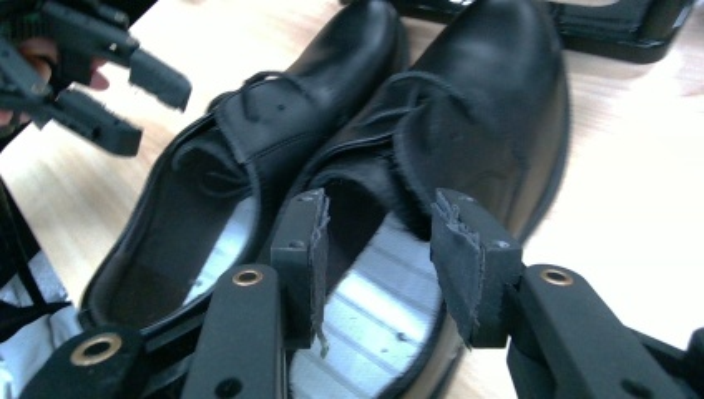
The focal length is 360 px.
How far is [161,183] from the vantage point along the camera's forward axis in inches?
7.31

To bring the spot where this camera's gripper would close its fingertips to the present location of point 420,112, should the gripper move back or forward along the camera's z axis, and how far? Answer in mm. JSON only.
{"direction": "forward", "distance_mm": 21}

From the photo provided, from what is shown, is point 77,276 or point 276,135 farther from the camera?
point 77,276

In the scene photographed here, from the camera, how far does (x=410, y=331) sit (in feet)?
0.64

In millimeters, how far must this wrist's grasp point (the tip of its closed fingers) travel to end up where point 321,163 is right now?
36

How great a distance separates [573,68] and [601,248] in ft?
0.41

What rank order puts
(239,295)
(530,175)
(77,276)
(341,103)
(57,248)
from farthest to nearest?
1. (57,248)
2. (77,276)
3. (341,103)
4. (530,175)
5. (239,295)

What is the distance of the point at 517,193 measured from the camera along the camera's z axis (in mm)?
165

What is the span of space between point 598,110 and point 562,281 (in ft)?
0.65

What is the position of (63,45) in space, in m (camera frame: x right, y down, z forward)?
(-0.174, -0.093, 0.217)

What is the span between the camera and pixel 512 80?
0.545ft

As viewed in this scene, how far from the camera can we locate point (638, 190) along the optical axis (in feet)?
0.62

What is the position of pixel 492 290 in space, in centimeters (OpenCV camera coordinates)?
(2.9, 1.9, 7.3)

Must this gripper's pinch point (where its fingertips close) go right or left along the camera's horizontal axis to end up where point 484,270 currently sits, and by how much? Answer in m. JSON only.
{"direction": "right", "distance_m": 0.018}

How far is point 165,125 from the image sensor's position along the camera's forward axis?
0.36 meters

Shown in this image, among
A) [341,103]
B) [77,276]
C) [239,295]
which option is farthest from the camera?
[77,276]

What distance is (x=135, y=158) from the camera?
348 mm

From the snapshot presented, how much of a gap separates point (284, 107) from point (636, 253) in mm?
190

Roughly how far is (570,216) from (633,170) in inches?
1.70

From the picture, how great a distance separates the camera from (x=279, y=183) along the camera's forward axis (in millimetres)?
169

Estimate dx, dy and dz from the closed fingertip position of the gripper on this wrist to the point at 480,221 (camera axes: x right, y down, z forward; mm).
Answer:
(20, -1, -32)

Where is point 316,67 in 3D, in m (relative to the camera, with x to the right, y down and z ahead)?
(-0.021, -0.079, 0.216)

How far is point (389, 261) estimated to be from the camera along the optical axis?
0.710 ft

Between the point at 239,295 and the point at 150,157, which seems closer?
the point at 239,295

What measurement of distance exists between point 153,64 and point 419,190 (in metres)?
0.20

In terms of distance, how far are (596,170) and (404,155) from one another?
0.15 meters

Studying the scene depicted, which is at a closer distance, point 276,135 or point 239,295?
point 239,295
